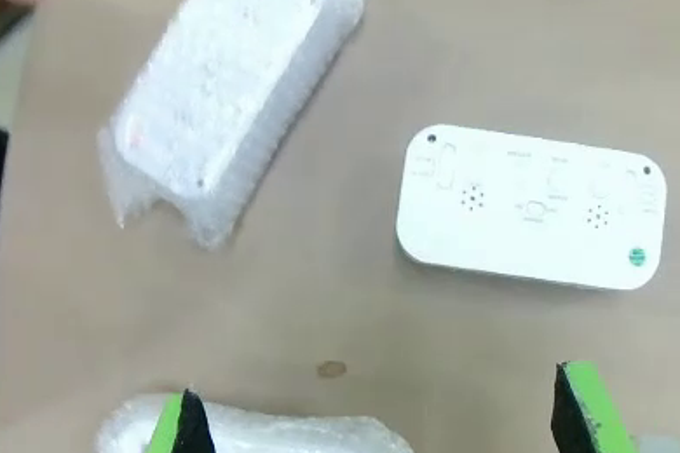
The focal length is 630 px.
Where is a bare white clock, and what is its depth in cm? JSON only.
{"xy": [529, 208], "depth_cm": 30.2}
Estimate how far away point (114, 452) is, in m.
0.313
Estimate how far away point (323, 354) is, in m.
0.357
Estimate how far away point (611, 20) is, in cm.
35.2
